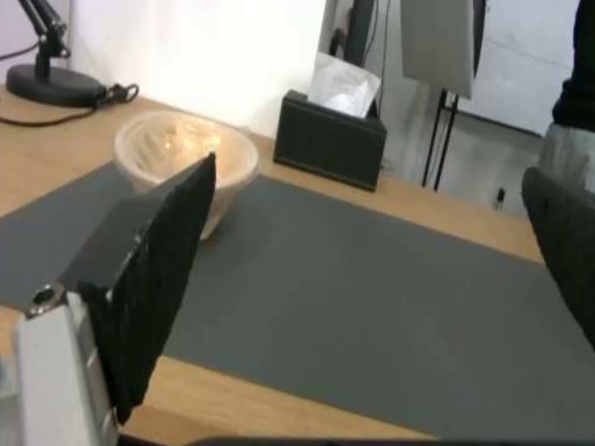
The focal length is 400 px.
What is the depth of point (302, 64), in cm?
84.2
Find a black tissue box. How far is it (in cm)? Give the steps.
Position in the image: (325, 143)
Opposite edges: (278, 124), (382, 156)
Apparent size = √((382 − 278)² + (156 − 124)²) = 109 px
Actual size ≈ 19.1 cm
Distance from the camera = focal length × actual size / apparent size = 400 × 19.1 / 109 = 70.1 cm
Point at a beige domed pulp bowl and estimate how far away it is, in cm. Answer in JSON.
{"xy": [158, 143], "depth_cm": 47.5}
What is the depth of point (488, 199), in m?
2.992
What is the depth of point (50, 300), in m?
0.072
